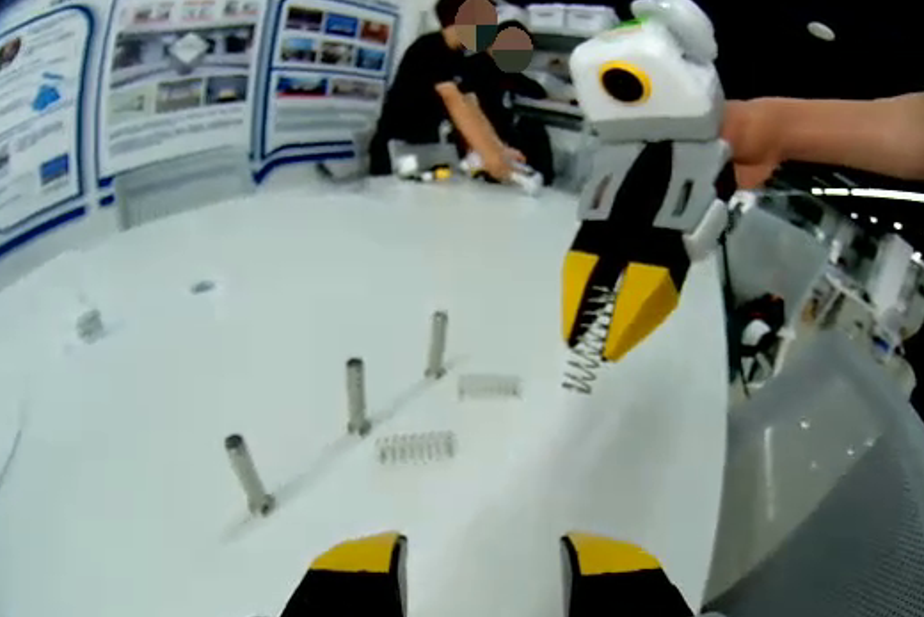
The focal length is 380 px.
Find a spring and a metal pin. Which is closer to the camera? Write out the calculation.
Spring: pixel (413, 448), depth ≈ 24.8 cm
Metal pin: pixel (260, 502), depth ≈ 17.7 cm
Compare the depths: 17.7 < 24.8
Closer: metal pin
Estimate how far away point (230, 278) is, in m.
0.42
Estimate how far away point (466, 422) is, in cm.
28.0
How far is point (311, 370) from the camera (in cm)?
29.8
